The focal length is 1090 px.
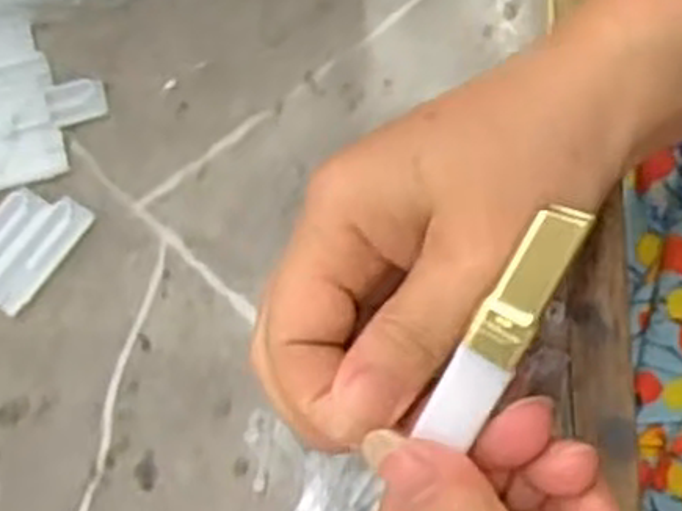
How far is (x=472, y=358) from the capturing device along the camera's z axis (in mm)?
253

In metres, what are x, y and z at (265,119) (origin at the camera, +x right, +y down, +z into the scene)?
(-0.024, -0.045, 0.377)

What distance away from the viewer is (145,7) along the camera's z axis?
1.302ft

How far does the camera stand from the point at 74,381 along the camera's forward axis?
0.362 m

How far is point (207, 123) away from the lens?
38.2 cm

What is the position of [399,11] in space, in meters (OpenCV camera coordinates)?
(0.021, -0.083, 0.380)

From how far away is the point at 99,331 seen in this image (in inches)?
14.41

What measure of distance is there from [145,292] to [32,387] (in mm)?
46

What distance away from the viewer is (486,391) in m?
0.255

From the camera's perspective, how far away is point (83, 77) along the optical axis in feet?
1.282

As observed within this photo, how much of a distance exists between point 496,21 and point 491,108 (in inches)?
4.43

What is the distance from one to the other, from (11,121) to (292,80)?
0.092 meters

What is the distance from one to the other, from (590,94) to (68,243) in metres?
0.184

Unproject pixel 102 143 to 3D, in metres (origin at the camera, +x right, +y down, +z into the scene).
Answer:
(-0.078, -0.037, 0.385)

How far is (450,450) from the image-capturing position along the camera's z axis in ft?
0.841

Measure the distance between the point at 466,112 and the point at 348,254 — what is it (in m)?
0.046

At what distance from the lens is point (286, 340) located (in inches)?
10.70

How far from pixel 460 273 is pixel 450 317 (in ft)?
0.036
